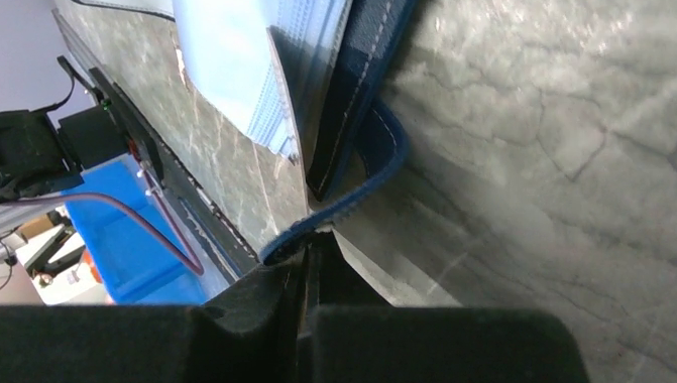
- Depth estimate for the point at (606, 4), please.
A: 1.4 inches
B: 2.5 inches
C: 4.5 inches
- B
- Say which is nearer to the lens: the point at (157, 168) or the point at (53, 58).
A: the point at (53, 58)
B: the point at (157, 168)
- B
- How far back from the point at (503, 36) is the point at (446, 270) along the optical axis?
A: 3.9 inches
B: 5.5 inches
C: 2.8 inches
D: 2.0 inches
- D
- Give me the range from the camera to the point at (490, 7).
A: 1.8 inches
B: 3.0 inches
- B
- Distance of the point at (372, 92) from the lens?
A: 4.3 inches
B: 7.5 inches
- A
